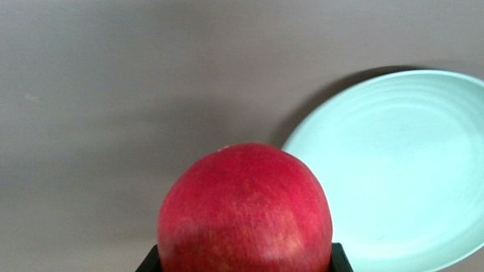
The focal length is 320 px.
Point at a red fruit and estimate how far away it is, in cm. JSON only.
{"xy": [246, 226], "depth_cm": 11.1}
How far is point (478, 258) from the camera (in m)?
0.350
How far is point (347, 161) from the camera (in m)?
0.291
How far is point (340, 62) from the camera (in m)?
0.255
